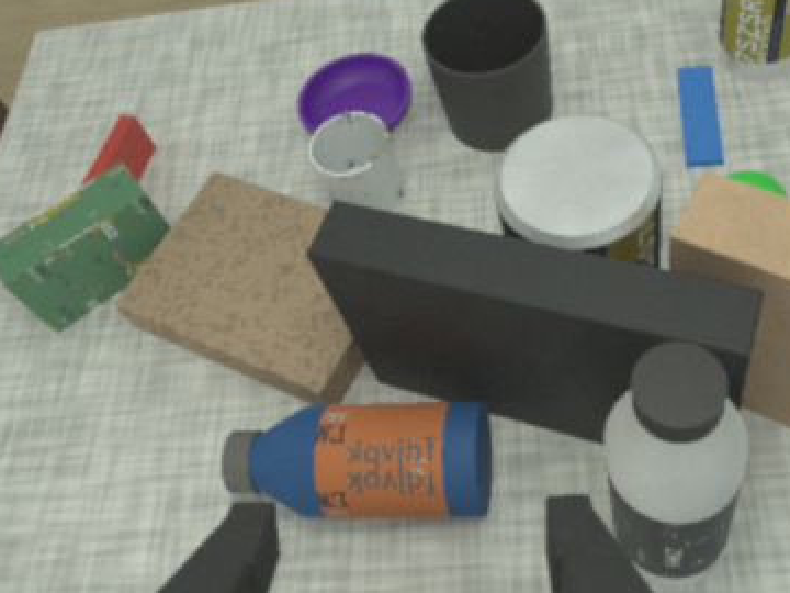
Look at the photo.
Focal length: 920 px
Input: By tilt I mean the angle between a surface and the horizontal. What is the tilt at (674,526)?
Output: 90 deg
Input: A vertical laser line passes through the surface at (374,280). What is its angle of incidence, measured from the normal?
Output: 89 deg
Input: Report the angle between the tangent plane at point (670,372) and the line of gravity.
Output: 90 deg
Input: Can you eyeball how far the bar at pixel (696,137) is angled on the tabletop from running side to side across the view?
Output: 85 deg
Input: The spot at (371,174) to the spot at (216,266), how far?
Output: 10 cm
